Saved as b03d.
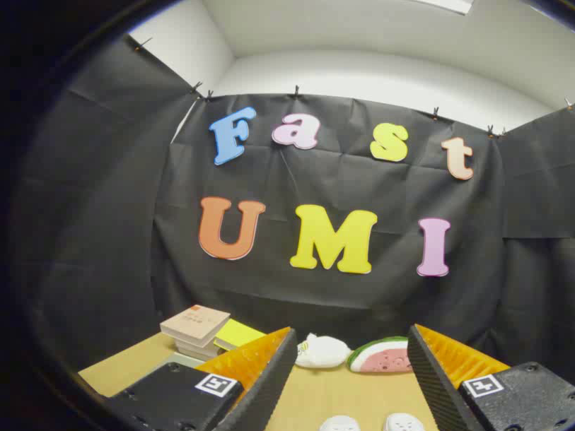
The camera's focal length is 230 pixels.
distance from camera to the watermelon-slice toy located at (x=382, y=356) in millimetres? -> 518
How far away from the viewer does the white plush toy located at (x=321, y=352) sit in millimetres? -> 577
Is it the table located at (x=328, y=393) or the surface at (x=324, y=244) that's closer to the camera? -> table located at (x=328, y=393)
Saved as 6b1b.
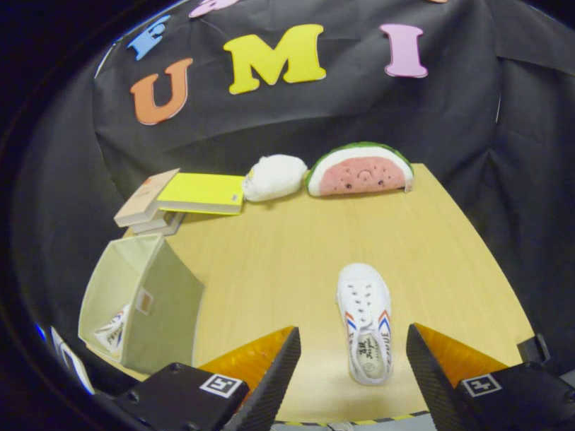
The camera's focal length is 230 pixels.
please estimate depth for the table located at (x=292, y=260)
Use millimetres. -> 441
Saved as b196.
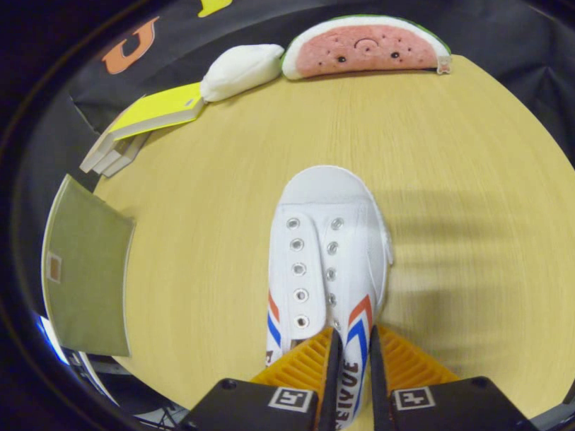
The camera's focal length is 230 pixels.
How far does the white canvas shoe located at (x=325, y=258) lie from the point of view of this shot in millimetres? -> 144
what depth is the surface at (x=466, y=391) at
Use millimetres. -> 38
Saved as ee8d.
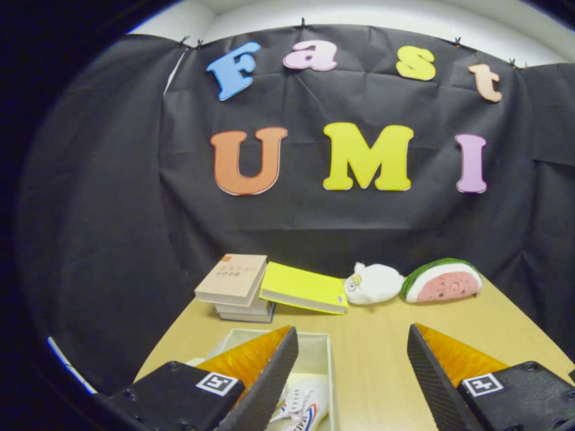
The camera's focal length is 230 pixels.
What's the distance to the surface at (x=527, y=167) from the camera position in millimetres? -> 601
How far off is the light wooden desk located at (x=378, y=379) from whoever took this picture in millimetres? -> 319
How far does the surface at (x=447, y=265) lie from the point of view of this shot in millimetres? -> 546
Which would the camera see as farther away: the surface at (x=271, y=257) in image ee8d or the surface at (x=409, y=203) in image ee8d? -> surface at (x=271, y=257) in image ee8d
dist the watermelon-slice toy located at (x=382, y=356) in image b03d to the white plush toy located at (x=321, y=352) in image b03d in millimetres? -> 191
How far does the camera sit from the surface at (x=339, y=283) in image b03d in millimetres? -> 880
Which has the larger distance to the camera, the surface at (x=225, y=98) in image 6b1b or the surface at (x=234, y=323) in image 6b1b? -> surface at (x=225, y=98) in image 6b1b
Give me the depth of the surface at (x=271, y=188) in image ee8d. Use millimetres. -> 892
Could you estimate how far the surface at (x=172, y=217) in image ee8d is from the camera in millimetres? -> 937
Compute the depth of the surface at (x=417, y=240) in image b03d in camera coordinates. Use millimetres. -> 858
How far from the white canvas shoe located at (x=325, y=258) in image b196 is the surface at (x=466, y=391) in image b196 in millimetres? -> 120
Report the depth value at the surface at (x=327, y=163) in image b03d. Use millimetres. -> 998
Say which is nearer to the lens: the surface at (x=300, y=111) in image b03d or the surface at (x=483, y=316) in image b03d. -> surface at (x=483, y=316) in image b03d
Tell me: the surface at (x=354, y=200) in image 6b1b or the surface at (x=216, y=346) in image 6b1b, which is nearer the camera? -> surface at (x=216, y=346) in image 6b1b
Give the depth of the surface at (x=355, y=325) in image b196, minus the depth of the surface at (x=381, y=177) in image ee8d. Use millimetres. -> -687
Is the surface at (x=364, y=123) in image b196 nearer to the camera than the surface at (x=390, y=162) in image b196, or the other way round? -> surface at (x=390, y=162) in image b196
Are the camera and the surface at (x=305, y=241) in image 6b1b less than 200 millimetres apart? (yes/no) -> No.
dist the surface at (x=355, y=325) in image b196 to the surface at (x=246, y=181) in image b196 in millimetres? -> 194
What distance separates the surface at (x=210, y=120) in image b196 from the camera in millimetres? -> 403
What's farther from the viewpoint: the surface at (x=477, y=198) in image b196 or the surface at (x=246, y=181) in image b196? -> surface at (x=246, y=181) in image b196
